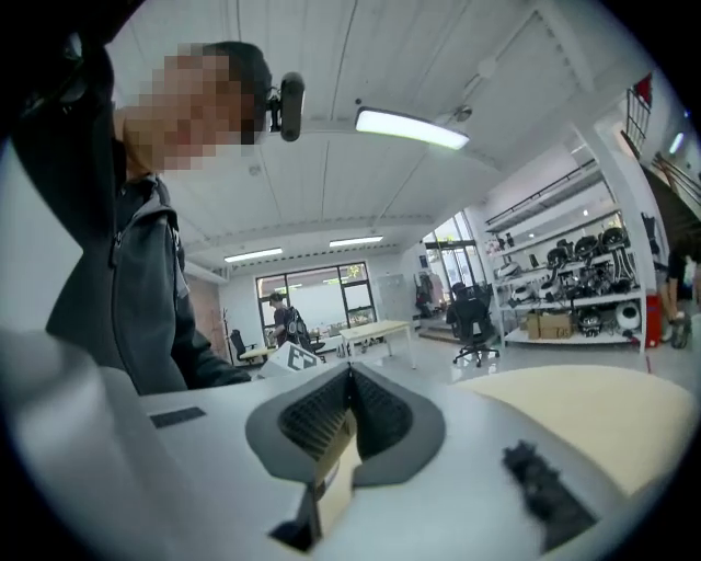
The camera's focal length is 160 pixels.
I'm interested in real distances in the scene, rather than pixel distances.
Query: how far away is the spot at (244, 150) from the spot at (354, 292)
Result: 433 cm
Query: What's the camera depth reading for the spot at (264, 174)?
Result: 166 cm
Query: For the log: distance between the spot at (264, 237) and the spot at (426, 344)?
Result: 403 cm
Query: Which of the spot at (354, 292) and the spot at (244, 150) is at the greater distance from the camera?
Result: The spot at (354, 292)
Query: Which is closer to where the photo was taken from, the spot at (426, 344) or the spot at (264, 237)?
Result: The spot at (264, 237)
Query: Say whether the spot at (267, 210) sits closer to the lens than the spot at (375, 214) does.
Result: Yes
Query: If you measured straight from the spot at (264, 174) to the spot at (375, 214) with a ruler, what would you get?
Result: 223 cm
